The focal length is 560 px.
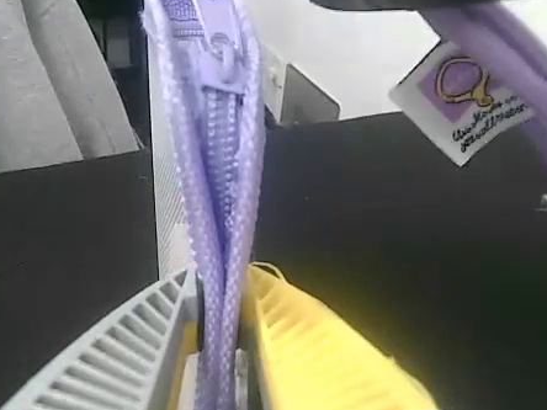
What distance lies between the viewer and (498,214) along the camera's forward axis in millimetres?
457

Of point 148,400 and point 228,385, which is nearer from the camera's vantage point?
point 148,400

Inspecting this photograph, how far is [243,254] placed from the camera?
120 millimetres

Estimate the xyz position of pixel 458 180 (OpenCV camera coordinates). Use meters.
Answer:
(0.163, -0.022, 0.493)

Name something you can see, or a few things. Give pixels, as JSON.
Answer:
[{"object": "small tag", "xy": [462, 100]}]

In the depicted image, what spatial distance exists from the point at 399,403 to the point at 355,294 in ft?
0.973

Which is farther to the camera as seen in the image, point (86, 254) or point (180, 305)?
point (86, 254)

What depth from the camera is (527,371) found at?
0.338 meters

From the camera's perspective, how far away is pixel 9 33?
0.501 metres

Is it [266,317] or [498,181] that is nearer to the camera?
[266,317]

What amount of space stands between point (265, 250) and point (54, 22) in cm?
32.1

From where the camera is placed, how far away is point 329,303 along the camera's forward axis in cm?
37.0

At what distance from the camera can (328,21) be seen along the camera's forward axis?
1.440m

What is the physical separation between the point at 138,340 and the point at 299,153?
0.418 metres

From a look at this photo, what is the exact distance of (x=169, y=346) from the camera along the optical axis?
10.3cm

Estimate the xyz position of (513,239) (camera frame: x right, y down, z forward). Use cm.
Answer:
(18.3, 2.6, 43.4)

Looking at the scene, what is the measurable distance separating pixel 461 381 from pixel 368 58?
1.081 metres

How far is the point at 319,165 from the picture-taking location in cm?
49.8
